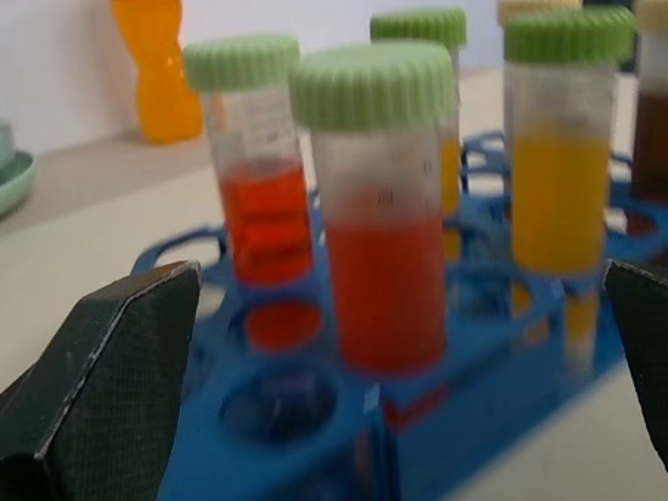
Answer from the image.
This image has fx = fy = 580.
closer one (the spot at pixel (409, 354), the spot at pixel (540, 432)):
spot at pixel (409, 354)
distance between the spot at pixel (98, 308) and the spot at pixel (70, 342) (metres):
0.006
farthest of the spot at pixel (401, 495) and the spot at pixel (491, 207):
spot at pixel (491, 207)
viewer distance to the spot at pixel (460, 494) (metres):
0.165
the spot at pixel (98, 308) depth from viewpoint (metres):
0.073
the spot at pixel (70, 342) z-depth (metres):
0.068
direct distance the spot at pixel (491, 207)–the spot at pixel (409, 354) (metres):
0.104
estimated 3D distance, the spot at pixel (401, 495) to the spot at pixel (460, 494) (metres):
0.018
